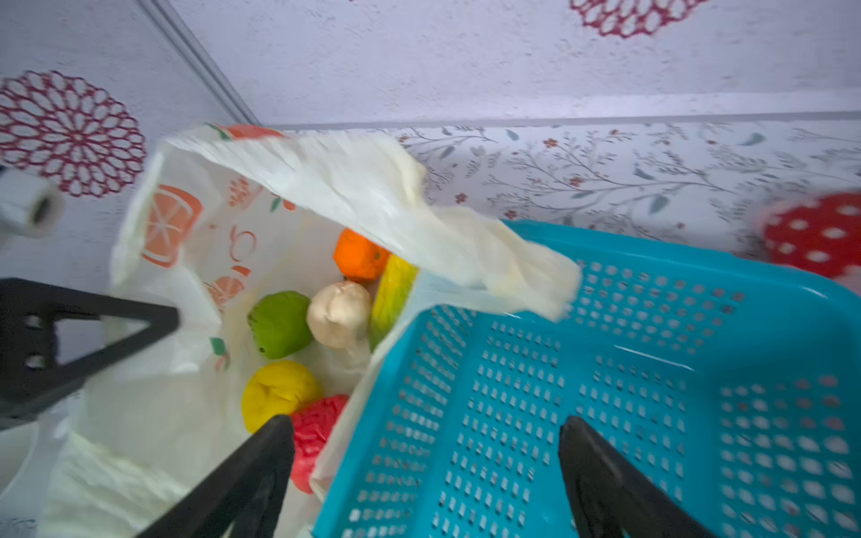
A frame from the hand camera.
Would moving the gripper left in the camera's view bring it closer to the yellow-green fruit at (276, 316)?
yes
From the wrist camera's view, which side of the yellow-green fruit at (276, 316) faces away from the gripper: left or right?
left
